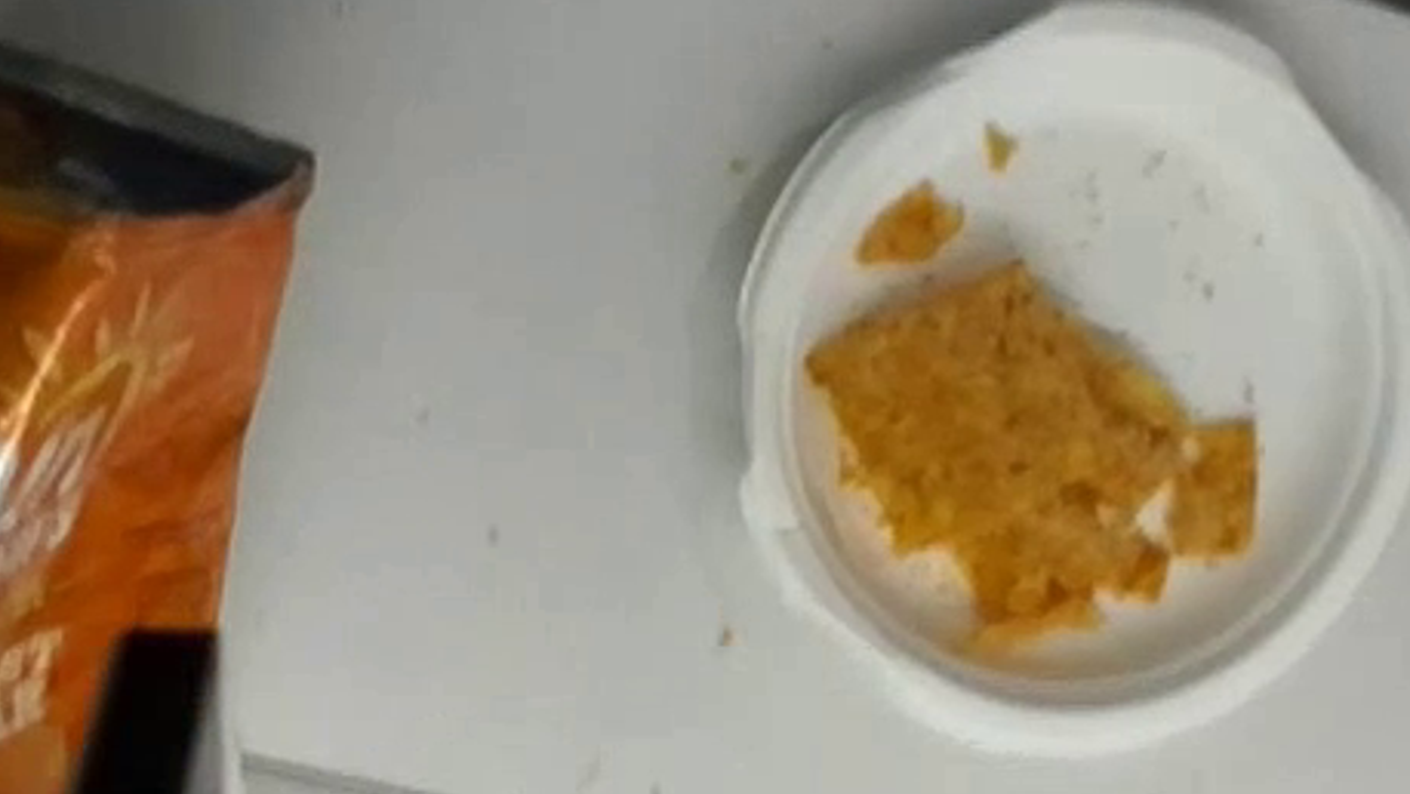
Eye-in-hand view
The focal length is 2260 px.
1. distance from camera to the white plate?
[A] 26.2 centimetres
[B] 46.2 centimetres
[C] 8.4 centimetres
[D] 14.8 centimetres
B
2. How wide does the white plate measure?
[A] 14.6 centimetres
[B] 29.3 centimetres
A
